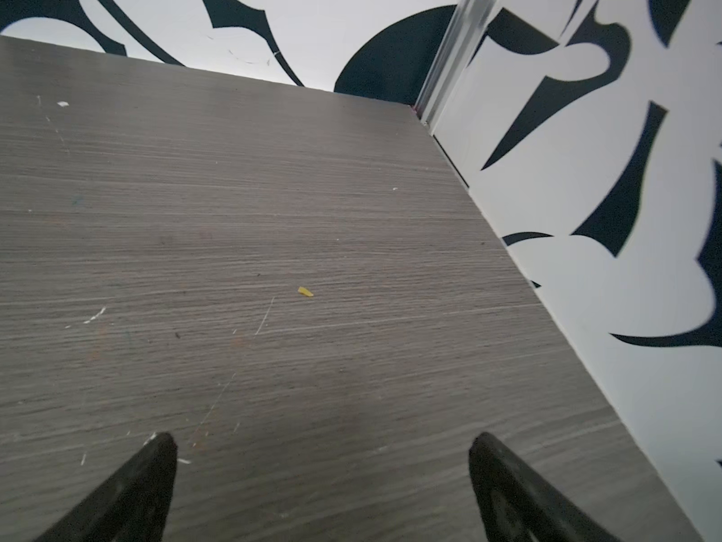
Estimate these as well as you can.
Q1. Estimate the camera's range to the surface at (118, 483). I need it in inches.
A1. 2.3

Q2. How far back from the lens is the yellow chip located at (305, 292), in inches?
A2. 8.2

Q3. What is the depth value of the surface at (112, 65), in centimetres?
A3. 30.1

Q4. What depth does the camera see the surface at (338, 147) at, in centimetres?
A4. 34.2

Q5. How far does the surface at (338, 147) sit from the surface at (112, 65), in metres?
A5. 0.257

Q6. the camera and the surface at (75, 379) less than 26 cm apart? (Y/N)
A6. Y

